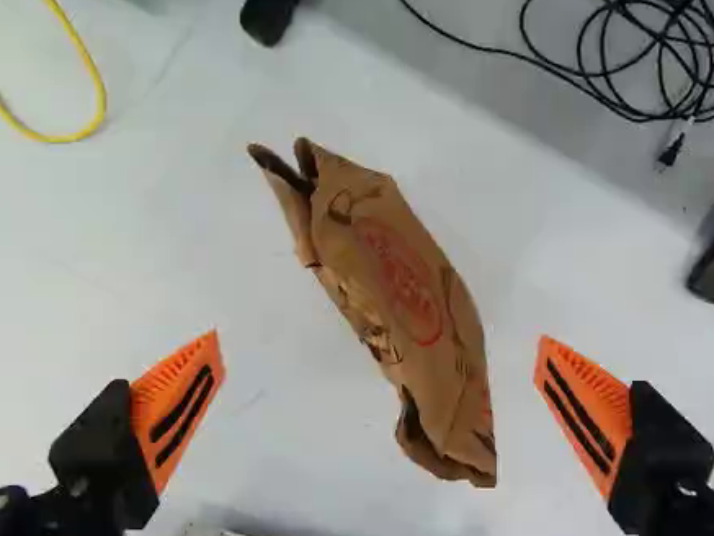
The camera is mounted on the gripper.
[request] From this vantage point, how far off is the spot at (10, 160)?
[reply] 0.70m
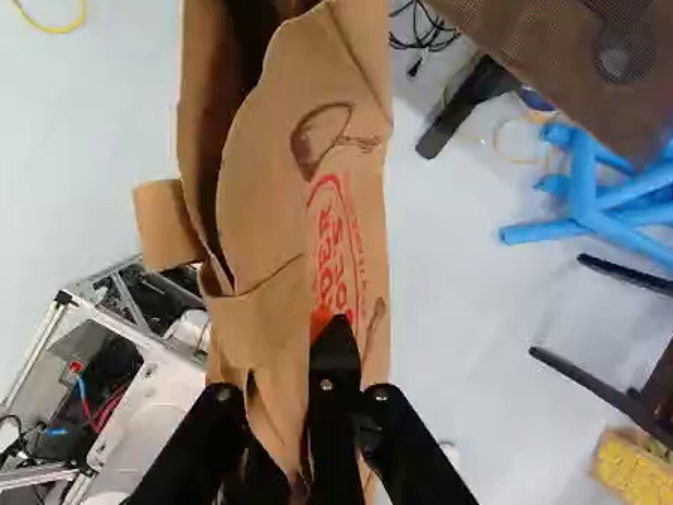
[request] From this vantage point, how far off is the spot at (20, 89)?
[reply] 0.93m
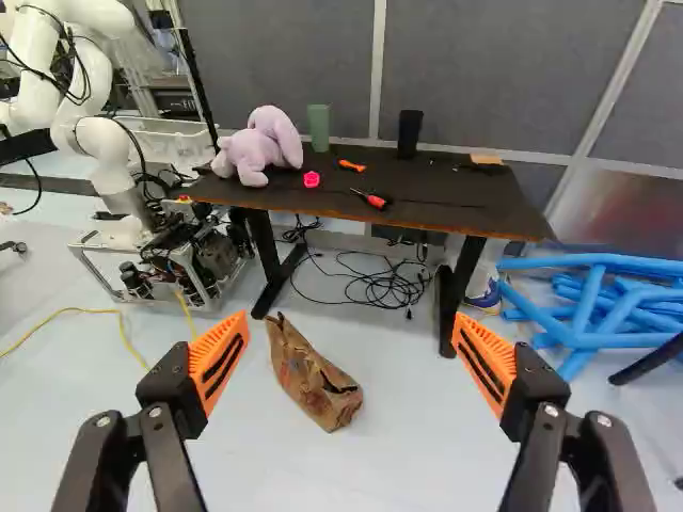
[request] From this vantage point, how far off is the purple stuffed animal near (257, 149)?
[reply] 0.78m
